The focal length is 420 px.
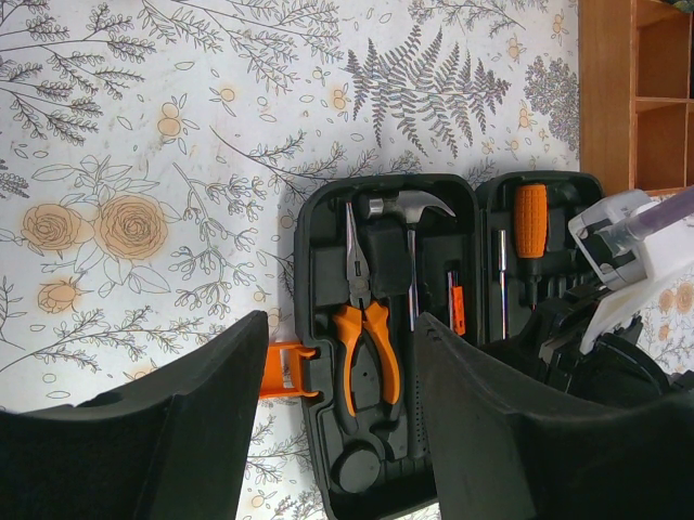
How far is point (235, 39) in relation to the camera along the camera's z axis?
0.266 meters

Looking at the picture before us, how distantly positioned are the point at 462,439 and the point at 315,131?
0.818ft

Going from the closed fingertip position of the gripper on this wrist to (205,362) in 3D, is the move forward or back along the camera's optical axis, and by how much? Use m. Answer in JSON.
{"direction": "back", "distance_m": 0.053}

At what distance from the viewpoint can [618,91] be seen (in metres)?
0.370

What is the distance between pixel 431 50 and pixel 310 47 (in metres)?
0.101

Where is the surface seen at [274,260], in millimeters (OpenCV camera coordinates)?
(-51, -4, 290)

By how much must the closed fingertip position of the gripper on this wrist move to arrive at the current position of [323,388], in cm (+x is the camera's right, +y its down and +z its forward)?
(-1.3, 6.2, 12.9)

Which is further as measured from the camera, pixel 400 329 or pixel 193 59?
pixel 400 329

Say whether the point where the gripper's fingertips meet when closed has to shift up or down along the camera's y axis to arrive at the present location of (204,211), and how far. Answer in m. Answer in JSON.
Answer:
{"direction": "up", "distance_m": 0.053}

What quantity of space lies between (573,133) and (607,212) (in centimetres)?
25.0

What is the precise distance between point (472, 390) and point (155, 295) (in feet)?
0.754

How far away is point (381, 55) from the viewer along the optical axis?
0.311 meters

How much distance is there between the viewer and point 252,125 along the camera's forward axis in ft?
0.903

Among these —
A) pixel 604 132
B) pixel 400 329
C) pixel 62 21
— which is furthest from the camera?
pixel 604 132

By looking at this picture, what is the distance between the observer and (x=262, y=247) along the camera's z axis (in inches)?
11.25

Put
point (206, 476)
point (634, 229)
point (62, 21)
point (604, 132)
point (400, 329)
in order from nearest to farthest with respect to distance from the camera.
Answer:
point (206, 476), point (634, 229), point (62, 21), point (400, 329), point (604, 132)

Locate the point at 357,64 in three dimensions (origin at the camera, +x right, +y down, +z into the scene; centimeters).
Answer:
(0.6, -14.6, 30.3)

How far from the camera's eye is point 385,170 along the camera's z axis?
32.1 cm

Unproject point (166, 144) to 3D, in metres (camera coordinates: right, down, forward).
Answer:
(-0.111, -0.074, 0.255)

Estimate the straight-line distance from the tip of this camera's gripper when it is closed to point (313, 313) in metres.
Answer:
0.122

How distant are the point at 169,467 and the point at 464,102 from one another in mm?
349

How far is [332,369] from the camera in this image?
0.279 metres

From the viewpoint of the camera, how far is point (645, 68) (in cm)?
42.5

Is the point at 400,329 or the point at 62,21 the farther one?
the point at 400,329

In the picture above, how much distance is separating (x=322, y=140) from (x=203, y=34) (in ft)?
0.322

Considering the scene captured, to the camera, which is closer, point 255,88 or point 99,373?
point 99,373

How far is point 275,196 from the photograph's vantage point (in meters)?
0.287
